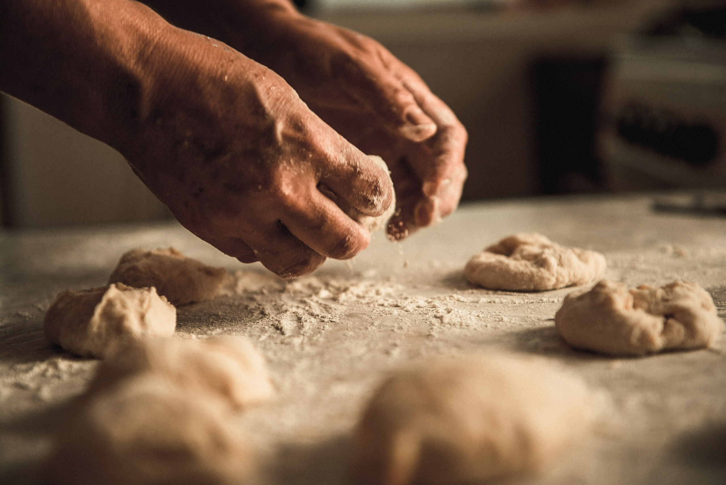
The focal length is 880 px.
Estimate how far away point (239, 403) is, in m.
0.380
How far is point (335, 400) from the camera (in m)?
0.394
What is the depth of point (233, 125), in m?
0.440
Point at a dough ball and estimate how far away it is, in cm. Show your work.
Pixel: (194, 367)
Endpoints: (105, 360), (268, 376)
Span in the image = sqrt((268 - 105)^2 + (376 - 360)^2) = 164 px
Physical span ≈ 7.0 cm
Distance from the camera = focal length * physical span / span in the image = 880 * 7.0 / 164 = 37.6 cm
